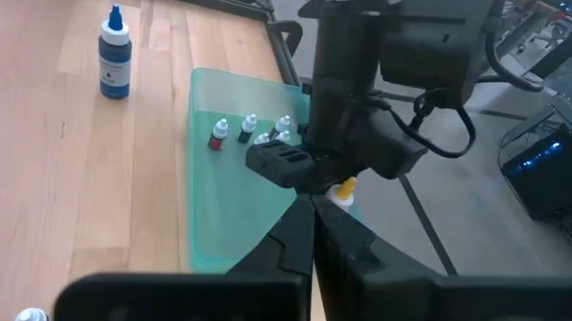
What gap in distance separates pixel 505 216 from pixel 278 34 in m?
2.289

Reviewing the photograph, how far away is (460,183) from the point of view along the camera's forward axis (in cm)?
223.7

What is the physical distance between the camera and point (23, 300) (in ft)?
0.807

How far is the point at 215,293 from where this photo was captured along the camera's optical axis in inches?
1.34

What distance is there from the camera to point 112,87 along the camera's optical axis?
386 millimetres

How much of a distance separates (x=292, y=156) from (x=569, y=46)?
492.8cm

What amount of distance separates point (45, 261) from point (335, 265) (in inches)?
11.79

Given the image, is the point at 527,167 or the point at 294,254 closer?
the point at 294,254

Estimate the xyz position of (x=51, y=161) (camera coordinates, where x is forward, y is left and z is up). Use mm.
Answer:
(320, 245, -1)

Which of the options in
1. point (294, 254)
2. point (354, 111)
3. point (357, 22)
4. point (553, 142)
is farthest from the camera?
point (553, 142)

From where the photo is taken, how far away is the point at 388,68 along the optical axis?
0.810 ft

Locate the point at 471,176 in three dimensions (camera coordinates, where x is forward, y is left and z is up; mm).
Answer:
(2350, -1361, -115)

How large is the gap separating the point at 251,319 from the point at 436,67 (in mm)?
236

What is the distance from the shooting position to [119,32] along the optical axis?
34.2 cm

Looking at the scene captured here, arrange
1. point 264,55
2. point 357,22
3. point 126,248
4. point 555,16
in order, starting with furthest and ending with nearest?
point 555,16 > point 264,55 > point 126,248 > point 357,22

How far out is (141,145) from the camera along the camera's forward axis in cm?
37.5

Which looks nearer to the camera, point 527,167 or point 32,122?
point 32,122

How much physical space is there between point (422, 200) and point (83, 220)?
1.962 m

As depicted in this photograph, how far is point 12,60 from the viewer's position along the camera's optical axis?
14.68 inches

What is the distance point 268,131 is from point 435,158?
2140 mm

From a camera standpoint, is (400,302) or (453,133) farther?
(453,133)

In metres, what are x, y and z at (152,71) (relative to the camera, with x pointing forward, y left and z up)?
(0.456, 0.196, 0.130)

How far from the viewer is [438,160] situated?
2303 mm
